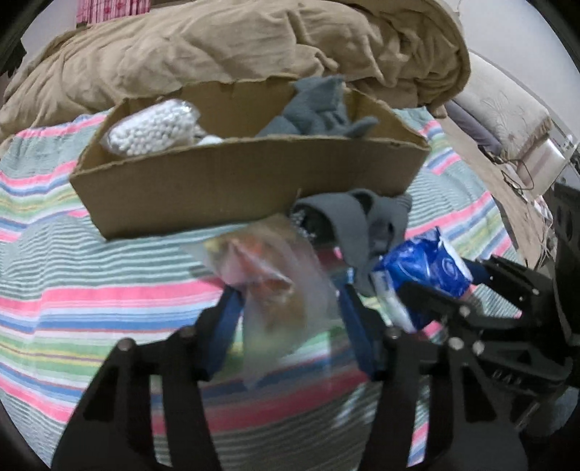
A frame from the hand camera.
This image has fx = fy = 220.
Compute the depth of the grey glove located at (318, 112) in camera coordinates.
The grey glove located at (318, 112) sits about 15.4 centimeters away.

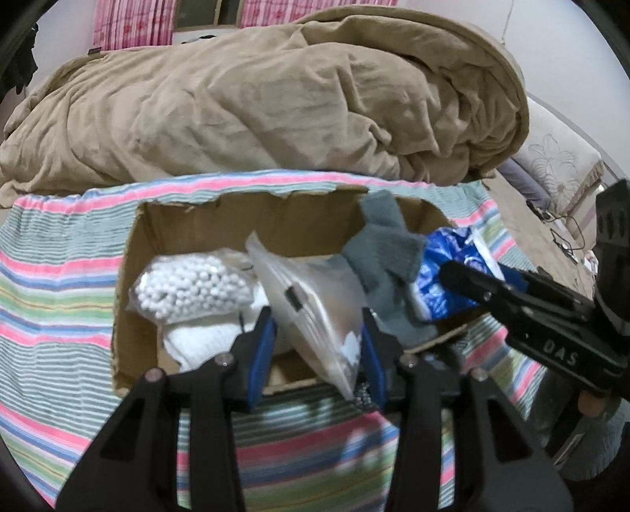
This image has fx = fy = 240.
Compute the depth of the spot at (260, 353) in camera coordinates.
The spot at (260, 353) sits about 8.4 centimeters away.

